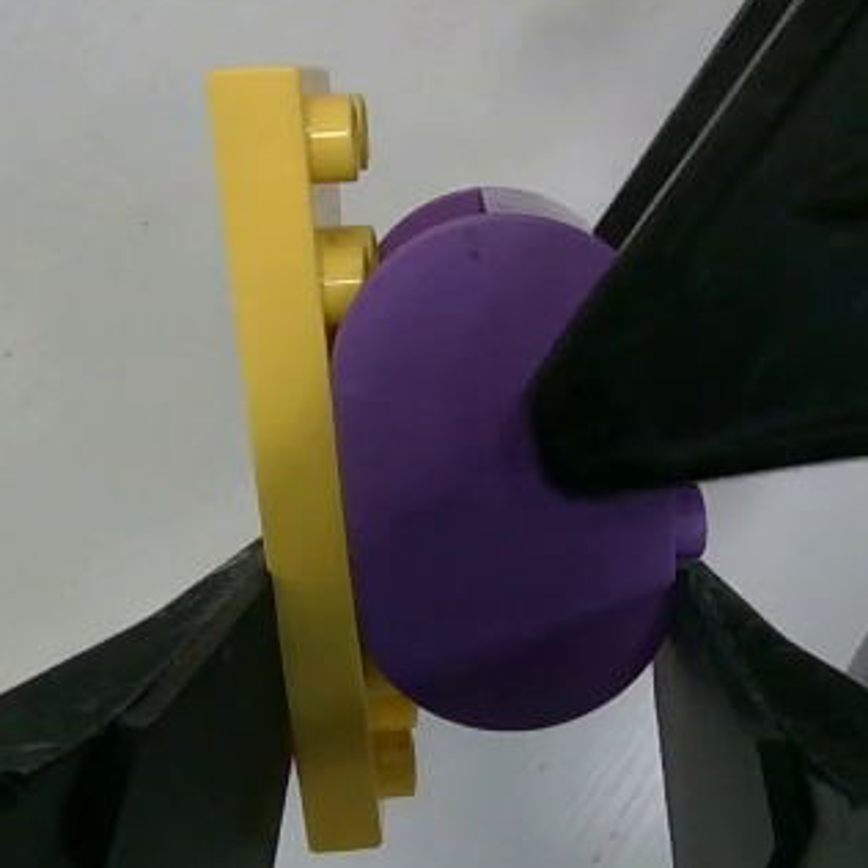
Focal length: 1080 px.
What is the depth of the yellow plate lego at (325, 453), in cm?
12.6
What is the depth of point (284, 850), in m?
0.262
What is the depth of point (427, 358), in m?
0.118
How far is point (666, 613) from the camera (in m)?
0.129
